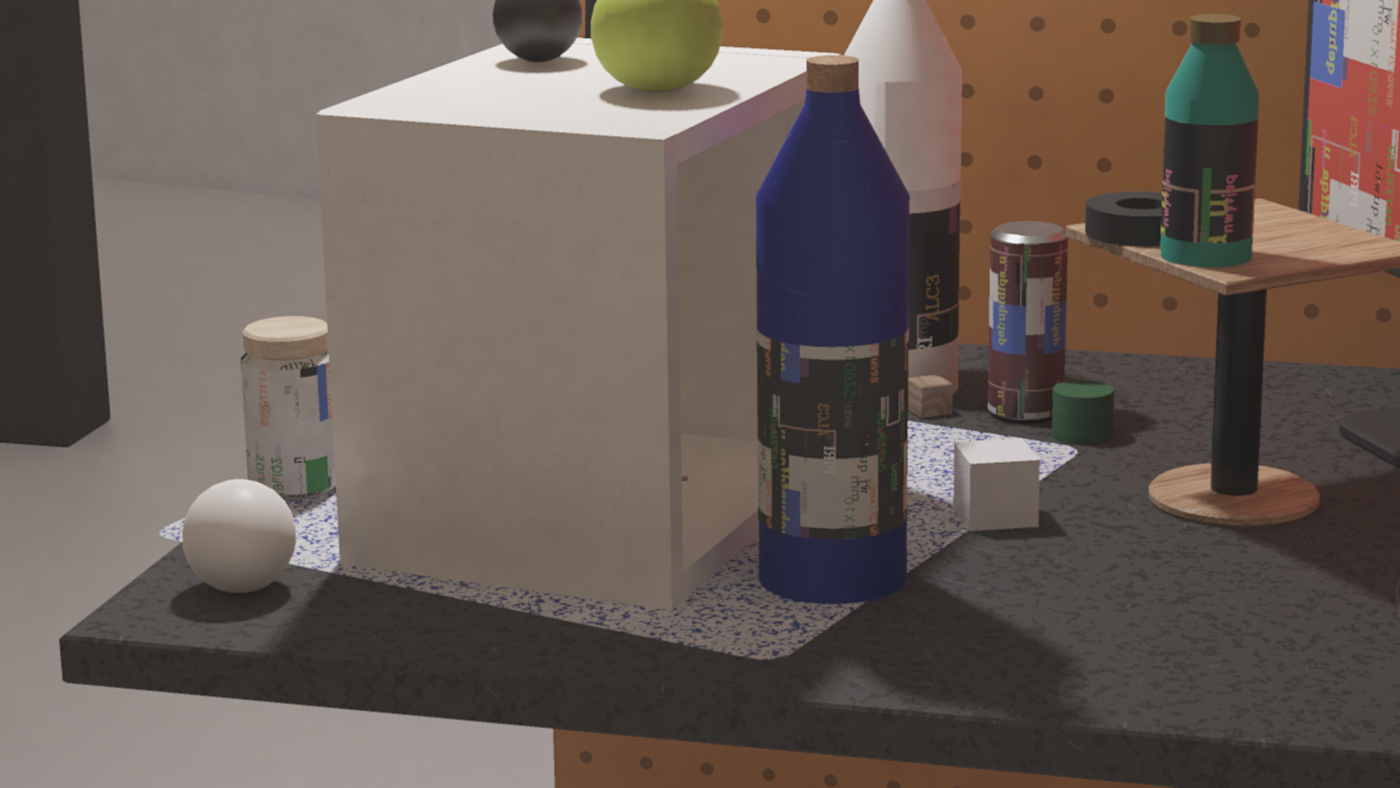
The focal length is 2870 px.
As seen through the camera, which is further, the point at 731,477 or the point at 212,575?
the point at 731,477

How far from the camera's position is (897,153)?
1.99m

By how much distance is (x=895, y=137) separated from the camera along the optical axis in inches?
78.24

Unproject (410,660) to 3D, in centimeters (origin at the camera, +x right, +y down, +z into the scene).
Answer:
(-16.1, 14.8, 159.2)

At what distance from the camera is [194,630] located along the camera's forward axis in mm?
1640

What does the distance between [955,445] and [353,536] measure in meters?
0.38

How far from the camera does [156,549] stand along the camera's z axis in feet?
11.76

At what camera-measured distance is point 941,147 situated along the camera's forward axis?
2.00 meters

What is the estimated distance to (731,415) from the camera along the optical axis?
190.8cm

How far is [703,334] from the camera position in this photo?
189.9cm

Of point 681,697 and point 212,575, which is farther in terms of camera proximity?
point 212,575

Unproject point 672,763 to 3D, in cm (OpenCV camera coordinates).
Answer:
(-2.5, 33.5, 260.1)

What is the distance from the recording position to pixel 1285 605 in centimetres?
165.4

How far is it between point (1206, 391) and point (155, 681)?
0.82 metres

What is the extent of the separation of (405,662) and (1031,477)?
0.43 metres

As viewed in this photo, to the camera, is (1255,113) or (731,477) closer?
(1255,113)

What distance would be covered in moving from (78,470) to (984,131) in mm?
1898
